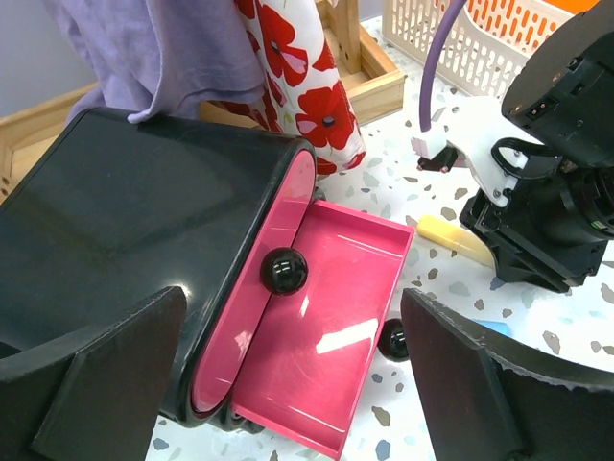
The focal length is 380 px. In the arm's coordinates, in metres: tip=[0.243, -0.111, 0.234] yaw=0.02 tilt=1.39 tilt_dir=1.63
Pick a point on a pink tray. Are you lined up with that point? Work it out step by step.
Pink tray: at (299, 383)
Where the gripper would land if lowered vertically: (336, 369)
Gap right in the image ~ -0.027 m
Gap up in the image ~ -0.008 m
Image right, in the arm's axes = (cos(yaw), sin(yaw)) = (cos(0.02), sin(0.02)) = (1.000, 0.020)
Image up, in the arm's axes = (-sin(yaw), cos(yaw)) = (-0.020, 1.000)
Move = gap right * image right + gap up * image up = -0.027 * (1.000, 0.020) + (-0.008) * (-0.020, 1.000) = (-0.027, -0.009) m
Goal = tip + move = (0.243, -0.111) + (-0.027, -0.009) = (0.216, -0.120) m
Length of the move = sqrt((-0.027)**2 + (-0.009)**2) = 0.028 m
Lined up (within 0.02 m)? 0.028 >= 0.02, so no
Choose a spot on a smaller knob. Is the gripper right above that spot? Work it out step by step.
Smaller knob: at (284, 269)
Where the gripper would land if lowered vertically: (336, 369)
Gap right in the image ~ -0.020 m
Gap up in the image ~ 0.042 m
Image right, in the arm's axes = (cos(yaw), sin(yaw)) = (cos(0.02), sin(0.02)) = (1.000, 0.020)
Image up, in the arm's axes = (-sin(yaw), cos(yaw)) = (-0.020, 1.000)
Move = gap right * image right + gap up * image up = -0.020 * (1.000, 0.020) + 0.042 * (-0.020, 1.000) = (-0.021, 0.042) m
Goal = tip + move = (0.243, -0.111) + (-0.021, 0.042) = (0.222, -0.069) m
Length of the move = sqrt((-0.021)**2 + 0.042**2) = 0.047 m
Lined up (within 0.02 m)? 0.047 >= 0.02, so no
